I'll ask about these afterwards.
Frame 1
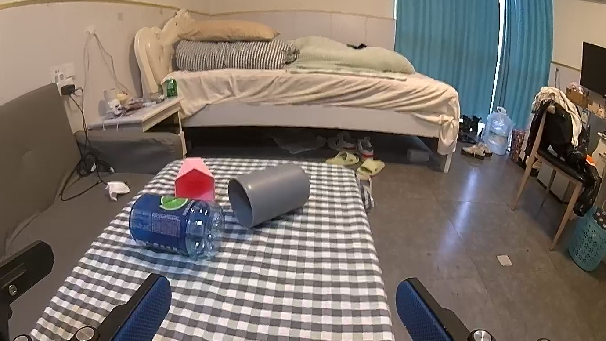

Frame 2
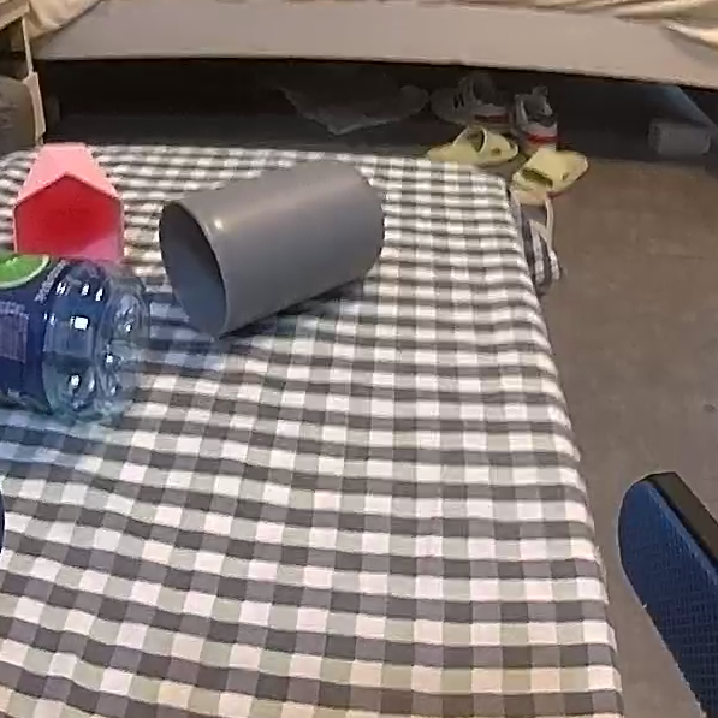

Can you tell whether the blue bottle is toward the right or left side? left
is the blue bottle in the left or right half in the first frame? left
